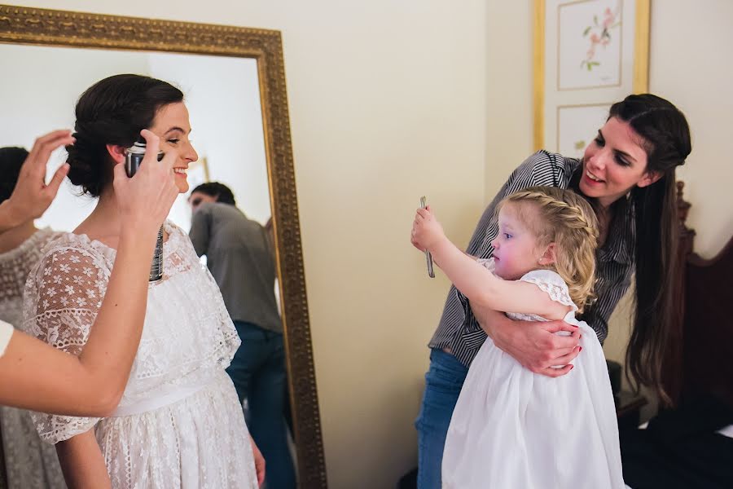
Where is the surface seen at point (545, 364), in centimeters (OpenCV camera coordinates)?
(37, 25, 119)

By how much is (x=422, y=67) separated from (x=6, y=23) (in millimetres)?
1348

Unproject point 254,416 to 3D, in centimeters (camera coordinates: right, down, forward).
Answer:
(-34, 51, 172)

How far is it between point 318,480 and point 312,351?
17.4 inches

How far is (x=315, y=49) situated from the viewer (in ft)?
6.15

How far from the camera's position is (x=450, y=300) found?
1518 millimetres

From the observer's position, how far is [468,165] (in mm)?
2402

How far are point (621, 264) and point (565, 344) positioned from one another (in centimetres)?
43

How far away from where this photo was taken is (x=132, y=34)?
4.80ft

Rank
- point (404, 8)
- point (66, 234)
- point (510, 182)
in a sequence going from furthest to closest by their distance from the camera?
point (404, 8), point (510, 182), point (66, 234)

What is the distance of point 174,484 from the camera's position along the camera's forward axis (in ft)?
3.75

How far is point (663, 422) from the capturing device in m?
1.91

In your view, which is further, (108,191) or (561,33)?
(561,33)

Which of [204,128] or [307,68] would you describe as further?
[307,68]

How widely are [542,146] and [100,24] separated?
5.34 ft

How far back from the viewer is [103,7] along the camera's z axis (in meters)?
1.48

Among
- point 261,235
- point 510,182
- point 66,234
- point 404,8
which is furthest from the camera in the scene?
point 404,8

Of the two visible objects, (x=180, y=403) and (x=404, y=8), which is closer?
(x=180, y=403)

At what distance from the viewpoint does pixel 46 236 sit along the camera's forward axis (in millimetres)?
1292

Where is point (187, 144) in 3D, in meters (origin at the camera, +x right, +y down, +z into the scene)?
(-0.38, -0.21, 1.24)

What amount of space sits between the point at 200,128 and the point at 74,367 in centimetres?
92

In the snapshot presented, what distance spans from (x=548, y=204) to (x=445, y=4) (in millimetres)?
1300

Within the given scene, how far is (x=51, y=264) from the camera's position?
3.35 ft
